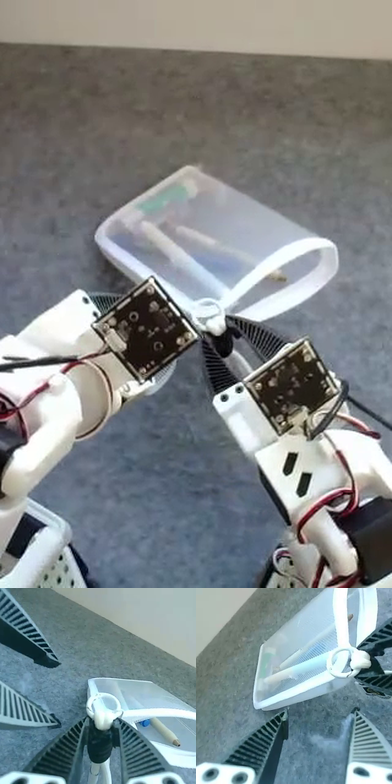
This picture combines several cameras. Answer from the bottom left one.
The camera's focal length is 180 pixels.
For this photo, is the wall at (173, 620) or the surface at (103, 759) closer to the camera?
That's the surface at (103, 759).

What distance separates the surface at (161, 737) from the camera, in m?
It's 0.261 m away.

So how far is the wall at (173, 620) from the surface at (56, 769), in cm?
Looks like 44.2 cm.

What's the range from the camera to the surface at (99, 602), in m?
0.530 m.

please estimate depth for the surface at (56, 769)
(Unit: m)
Its depth is about 0.082 m.

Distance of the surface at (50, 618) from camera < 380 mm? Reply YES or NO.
NO

